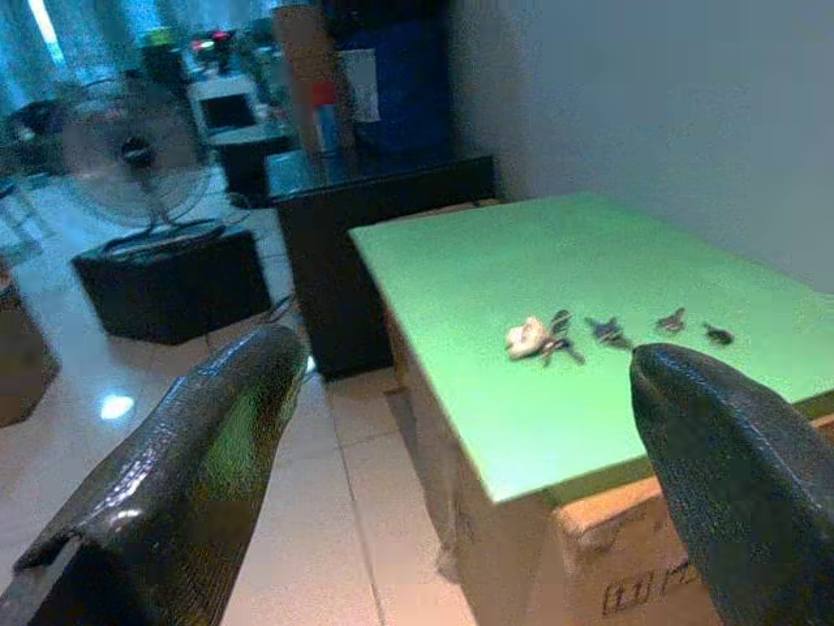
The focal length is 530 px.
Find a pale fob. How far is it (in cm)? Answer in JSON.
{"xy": [525, 339], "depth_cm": 52.5}
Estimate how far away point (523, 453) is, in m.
0.42
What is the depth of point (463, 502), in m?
0.71
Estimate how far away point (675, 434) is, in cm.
8.6
